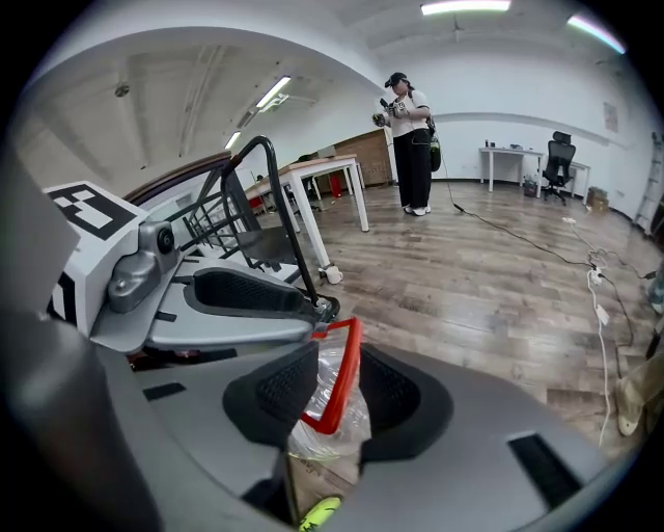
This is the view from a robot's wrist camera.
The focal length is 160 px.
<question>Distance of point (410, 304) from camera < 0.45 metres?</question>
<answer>no</answer>
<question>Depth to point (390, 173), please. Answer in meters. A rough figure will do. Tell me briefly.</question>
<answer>It's roughly 3.7 metres from the lens.</answer>
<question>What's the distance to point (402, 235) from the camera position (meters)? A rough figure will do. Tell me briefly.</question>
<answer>The depth is 1.4 metres.</answer>
